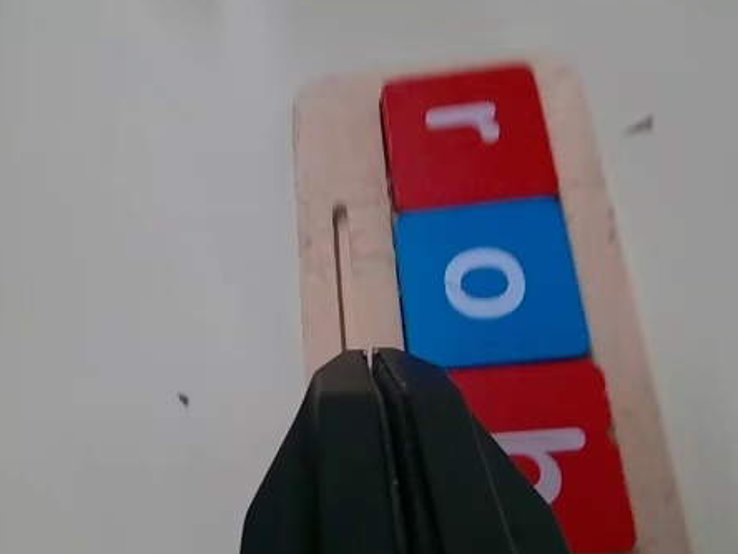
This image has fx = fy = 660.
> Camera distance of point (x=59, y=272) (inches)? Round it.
5in
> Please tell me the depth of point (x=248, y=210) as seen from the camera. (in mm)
134mm
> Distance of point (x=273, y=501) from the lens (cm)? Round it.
7cm
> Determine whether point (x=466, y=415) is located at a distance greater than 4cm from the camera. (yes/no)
yes
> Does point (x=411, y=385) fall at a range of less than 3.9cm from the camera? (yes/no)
no
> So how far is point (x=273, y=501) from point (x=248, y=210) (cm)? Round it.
8cm
